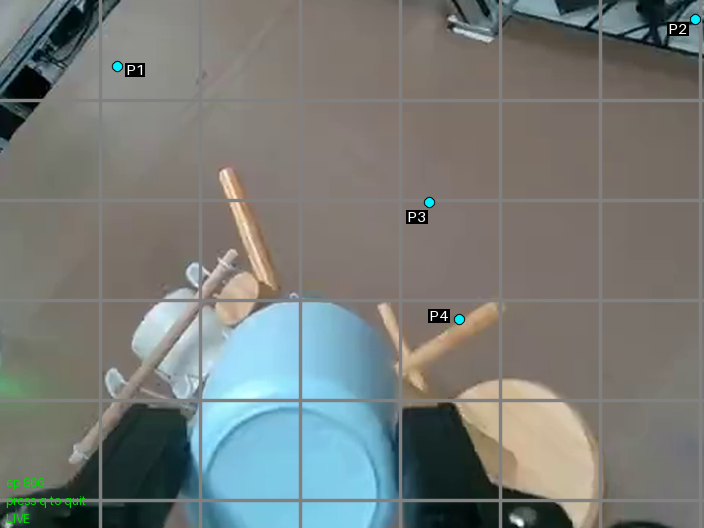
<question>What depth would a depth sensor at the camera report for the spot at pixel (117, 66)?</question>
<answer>1.411 m.</answer>
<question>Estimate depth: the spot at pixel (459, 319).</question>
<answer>0.590 m.</answer>
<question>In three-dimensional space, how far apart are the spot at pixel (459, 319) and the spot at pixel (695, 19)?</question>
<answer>0.375 m.</answer>
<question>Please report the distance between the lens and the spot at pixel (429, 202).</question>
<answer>0.675 m.</answer>
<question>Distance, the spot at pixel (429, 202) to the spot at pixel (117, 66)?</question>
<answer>1.076 m.</answer>
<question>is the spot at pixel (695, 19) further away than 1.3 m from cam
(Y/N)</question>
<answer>N.</answer>
